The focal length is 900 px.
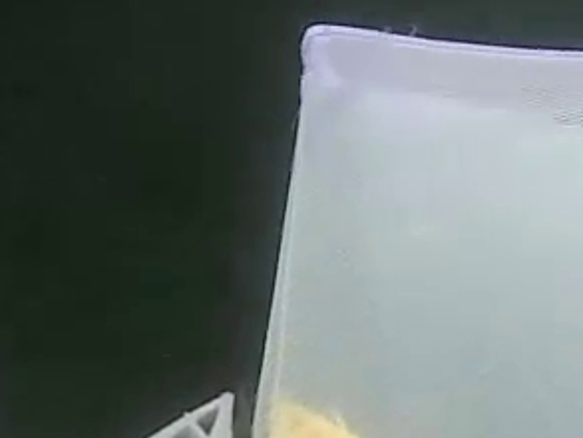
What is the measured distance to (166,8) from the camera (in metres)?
0.288

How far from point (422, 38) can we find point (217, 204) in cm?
8.8

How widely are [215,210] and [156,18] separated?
0.245ft

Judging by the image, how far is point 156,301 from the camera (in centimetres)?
22.8

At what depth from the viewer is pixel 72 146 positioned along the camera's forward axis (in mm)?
253

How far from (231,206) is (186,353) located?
0.148 ft

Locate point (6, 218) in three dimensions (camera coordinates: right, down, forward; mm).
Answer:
(-73, 0, 237)

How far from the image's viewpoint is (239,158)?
9.97 inches

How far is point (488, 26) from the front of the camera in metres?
0.290

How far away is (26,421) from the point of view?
20.6 cm

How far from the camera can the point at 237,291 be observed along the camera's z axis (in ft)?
0.745

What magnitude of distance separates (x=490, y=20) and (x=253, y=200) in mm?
108

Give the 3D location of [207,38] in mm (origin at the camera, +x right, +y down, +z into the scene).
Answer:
(-25, -55, 283)

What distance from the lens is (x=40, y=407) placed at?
8.20 inches

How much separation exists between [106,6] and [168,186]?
7.0 cm

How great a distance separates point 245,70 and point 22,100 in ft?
0.209

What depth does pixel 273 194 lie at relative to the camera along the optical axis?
0.794ft

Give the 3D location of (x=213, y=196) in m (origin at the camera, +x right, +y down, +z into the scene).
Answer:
(-0.021, -0.006, 0.246)
